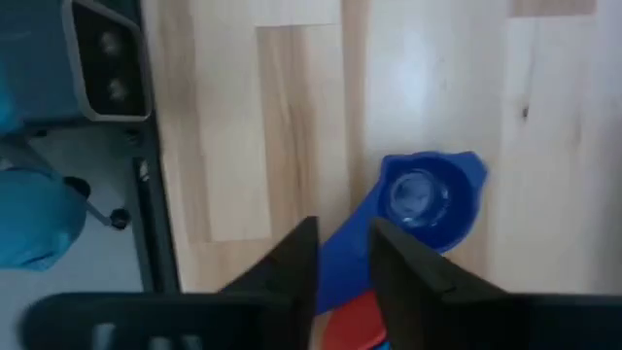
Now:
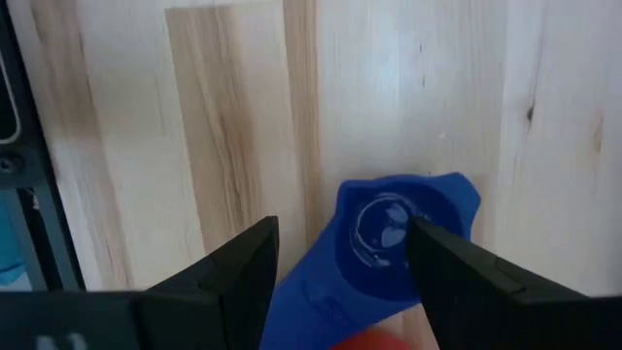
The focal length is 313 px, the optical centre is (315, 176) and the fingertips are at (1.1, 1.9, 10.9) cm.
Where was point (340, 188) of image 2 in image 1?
[383, 161]
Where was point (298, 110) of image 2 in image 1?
[349, 103]
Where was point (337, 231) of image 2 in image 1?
[379, 196]
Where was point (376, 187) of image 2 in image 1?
[411, 160]
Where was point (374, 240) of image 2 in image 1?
[408, 205]
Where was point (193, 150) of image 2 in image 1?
[268, 133]
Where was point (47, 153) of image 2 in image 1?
[156, 133]
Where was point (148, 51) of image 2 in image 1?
[240, 57]
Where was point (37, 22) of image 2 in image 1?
[163, 35]
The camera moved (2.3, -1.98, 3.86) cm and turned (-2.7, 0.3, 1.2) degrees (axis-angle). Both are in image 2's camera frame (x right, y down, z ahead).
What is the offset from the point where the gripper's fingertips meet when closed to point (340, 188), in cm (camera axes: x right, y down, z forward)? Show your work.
Same point in image 1: (383, 161)
Lens distortion: small
With the camera's turn undone = (383, 161) rotated by (2.7, -0.3, -1.2) degrees = (381, 145)
Parallax in y = 145 - 188 = -43 px
Pixels from centre = 145 - 176 = -31 px
Depth = (focal length * move down - pixels from centre * move ahead) / parallax = (313 * (-1.98) - (-31) * 3.86) / (-43) = (-619.74 - (-119.66)) / (-43) = -500.08 / (-43) = 11.6 cm
Right of the camera = (x - centre x) * depth / focal length = (340 - 315) * 11.6 / 313 = 0.9 cm
Down from the camera = (y - centre y) * depth / focal length = (188 - 176) * 11.6 / 313 = 0.4 cm
From the fingertips = (right, down, depth) - fingertips = (0.9, 0.4, 11.6) - (1.1, 1.9, 10.9) = (-0.2, -1.5, 0.7) cm
If I closed now, would that point be between the fingertips? maybe
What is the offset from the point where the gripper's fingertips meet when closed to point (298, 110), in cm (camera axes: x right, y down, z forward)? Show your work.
Same point in image 1: (349, 103)
Lens distortion: small
With the camera's turn undone = (349, 103) rotated by (2.7, -0.3, -1.2) degrees = (346, 87)
Parallax in x = 346 - 298 = 48 px
Pixels from centre = 346 - 315 = 31 px
Depth = (focal length * move right - pixels from centre * move ahead) / parallax = (313 * 2.3 - 31 * 3.86) / 48 = (719.9 - 119.66) / 48 = 600.24 / 48 = 12.5 cm
Right of the camera = (x - centre x) * depth / focal length = (298 - 315) * 12.5 / 313 = -0.7 cm
Down from the camera = (y - centre y) * depth / focal length = (110 - 176) * 12.5 / 313 = -2.6 cm
From the fingertips = (right, down, depth) - fingertips = (-0.7, -2.6, 12.5) - (1.1, 1.9, 10.9) = (-1.8, -4.5, 1.6) cm
If I closed now, would that point be between the fingertips? no
